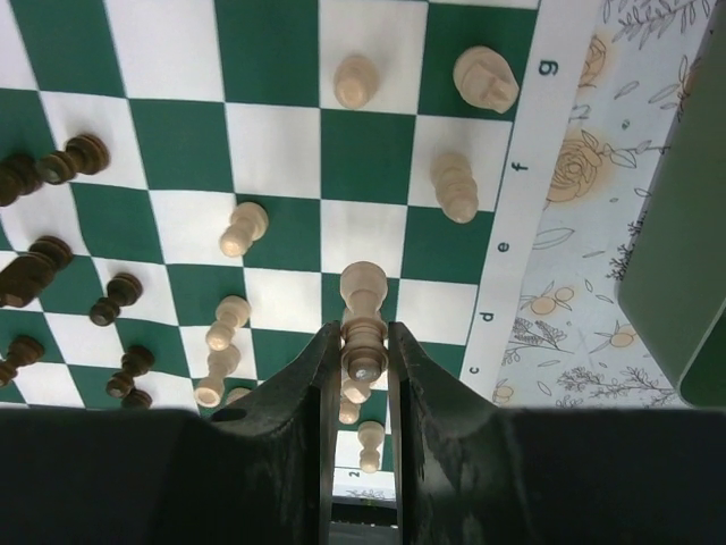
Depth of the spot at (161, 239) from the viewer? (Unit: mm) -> I'd say 205 mm.
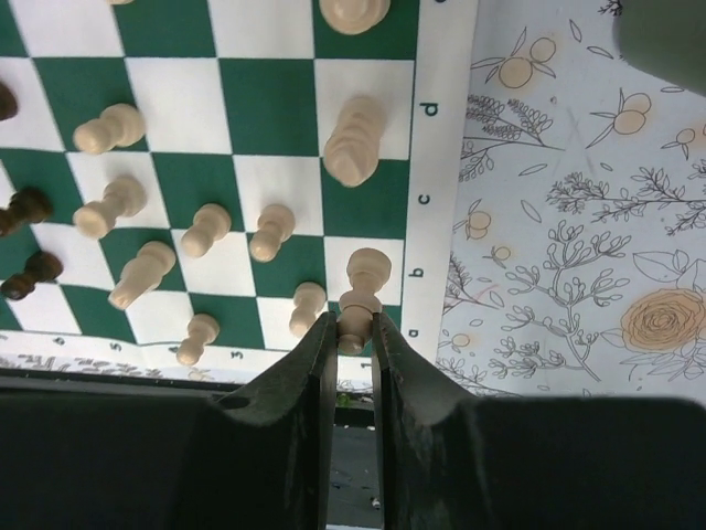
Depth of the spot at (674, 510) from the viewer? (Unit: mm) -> I'd say 28 mm.
